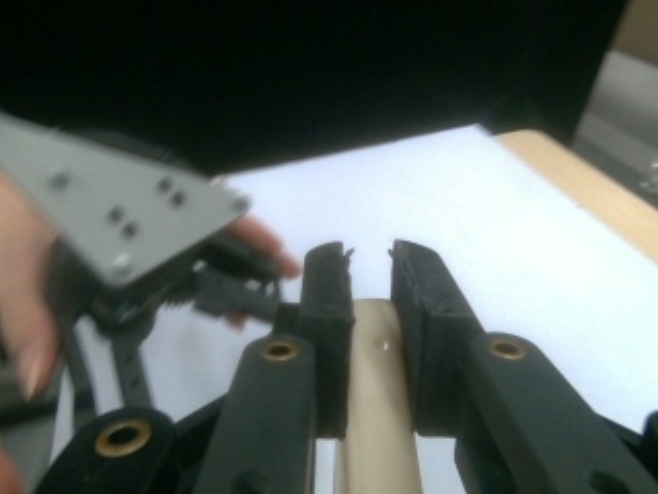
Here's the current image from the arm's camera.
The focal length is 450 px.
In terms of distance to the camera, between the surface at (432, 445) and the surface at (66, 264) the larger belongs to the surface at (432, 445).
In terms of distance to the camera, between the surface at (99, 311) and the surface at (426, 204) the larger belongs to the surface at (426, 204).
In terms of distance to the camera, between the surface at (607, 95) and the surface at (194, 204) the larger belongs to the surface at (607, 95).
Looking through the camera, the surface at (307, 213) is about 471mm away.
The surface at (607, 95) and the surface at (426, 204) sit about 2192mm from each other.
